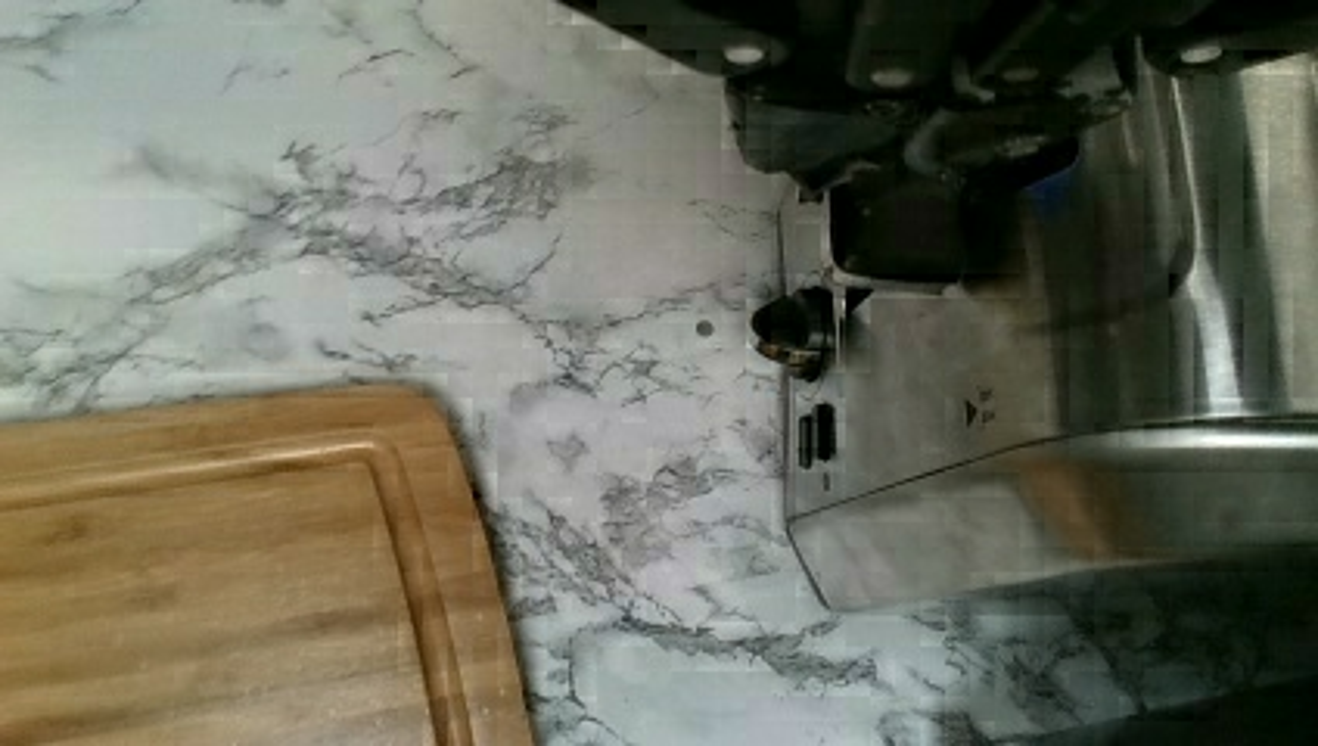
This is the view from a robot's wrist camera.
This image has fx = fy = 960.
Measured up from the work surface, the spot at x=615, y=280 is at 0 mm.
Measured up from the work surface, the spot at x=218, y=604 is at 20 mm.
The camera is 315 mm above the work surface.
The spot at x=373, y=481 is 20 mm above the work surface.
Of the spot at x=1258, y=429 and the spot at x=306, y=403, the spot at x=1258, y=429 is higher.
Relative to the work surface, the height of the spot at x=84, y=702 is 21 mm.
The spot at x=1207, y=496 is 172 mm above the work surface.
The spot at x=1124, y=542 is 160 mm above the work surface.
